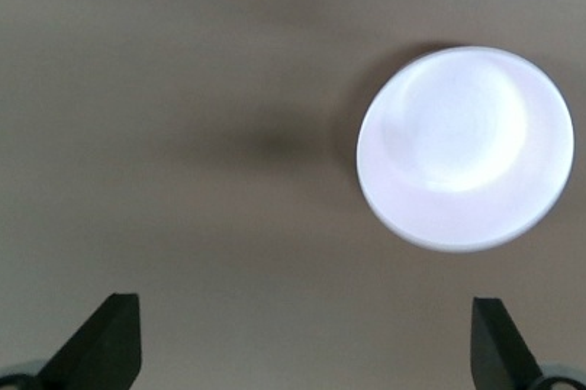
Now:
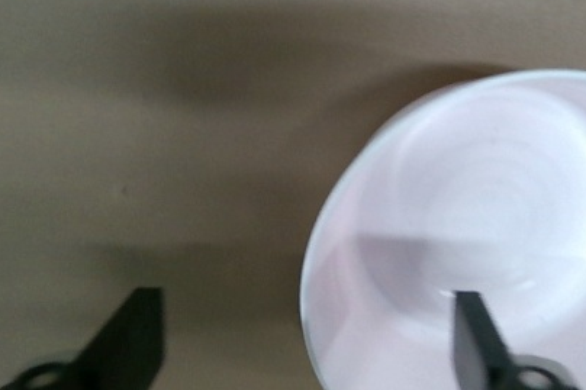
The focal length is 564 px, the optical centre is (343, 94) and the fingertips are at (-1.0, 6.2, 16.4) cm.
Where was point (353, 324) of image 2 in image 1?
[380, 171]
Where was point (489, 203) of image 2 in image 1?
[452, 115]
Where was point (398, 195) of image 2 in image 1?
[404, 108]
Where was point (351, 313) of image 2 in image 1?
[379, 166]
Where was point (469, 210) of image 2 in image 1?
[442, 114]
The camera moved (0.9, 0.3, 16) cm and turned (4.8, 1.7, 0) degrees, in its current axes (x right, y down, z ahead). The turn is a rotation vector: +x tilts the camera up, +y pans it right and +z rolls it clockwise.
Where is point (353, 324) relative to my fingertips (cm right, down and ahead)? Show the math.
Same point in image 1: (380, 171)
Lens distortion: small
With the camera's turn undone = (380, 171) rotated by (-4.8, -1.7, 0) degrees = (364, 220)
Disparity in y = 220 - 324 = -104 px
Pixels from centre = 220 - 94 = 126 px
Depth = (focal length × move down - pixels from centre × move ahead) / disparity = (564 × 0.3 - 126 × 16) / (-104) = (169.2 - 2016) / (-104) = -1846.8 / (-104) = 17.8 cm
Right of the camera = (x - centre x) × depth / focal length = (353 - 343) × 17.8 / 564 = 0.3 cm
Down from the camera = (y - centre y) × depth / focal length = (324 - 94) × 17.8 / 564 = 7.3 cm
Offset = (right, down, depth) - fingertips = (0.3, 7.3, 17.8) - (-1.0, 6.2, 16.4) = (1.3, 1.1, 1.4) cm
Between the fingers? maybe
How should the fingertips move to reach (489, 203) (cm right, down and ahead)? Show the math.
Same point in image 1: (452, 115)
Lens distortion: small
With the camera's turn undone = (452, 115) rotated by (-4.8, -1.7, 0) degrees = (435, 162)
Disparity in x = 435 - 489 = -54 px
Pixels from centre = 435 - 343 = 92 px
Depth = (focal length × move right - pixels from centre × move ahead) / disparity = (564 × 0.9 - 92 × 16) / (-54) = (507.6 - 1472) / (-54) = -964.4 / (-54) = 17.9 cm
Right of the camera = (x - centre x) × depth / focal length = (489 - 343) × 17.9 / 564 = 4.6 cm
Down from the camera = (y - centre y) × depth / focal length = (203 - 94) × 17.9 / 564 = 3.5 cm
Offset = (right, down, depth) - fingertips = (4.6, 3.5, 17.9) - (-1.0, 6.2, 16.4) = (5.6, -2.7, 1.5) cm
Between the fingers? no
